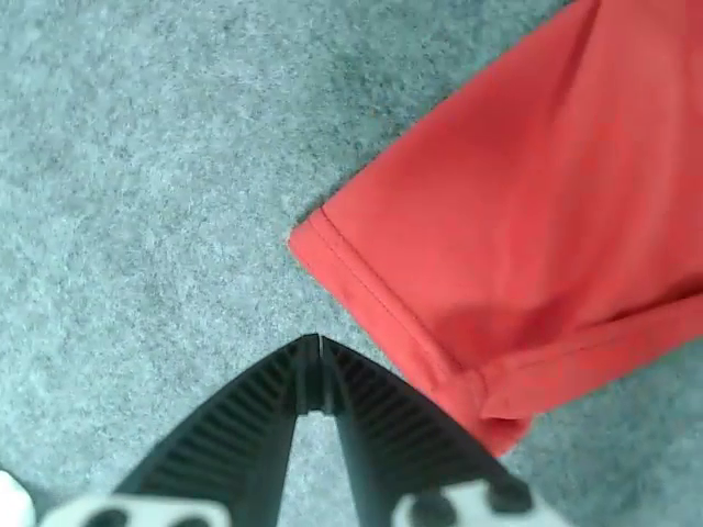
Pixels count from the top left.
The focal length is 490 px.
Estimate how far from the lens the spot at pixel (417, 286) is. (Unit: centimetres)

21.0

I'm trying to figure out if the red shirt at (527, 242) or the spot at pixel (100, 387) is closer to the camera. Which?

red shirt at (527, 242)

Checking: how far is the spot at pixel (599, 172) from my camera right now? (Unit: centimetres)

19.3

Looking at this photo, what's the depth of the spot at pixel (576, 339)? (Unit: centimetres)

20.1

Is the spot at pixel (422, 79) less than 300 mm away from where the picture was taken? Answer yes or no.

yes

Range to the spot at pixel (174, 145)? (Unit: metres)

0.217

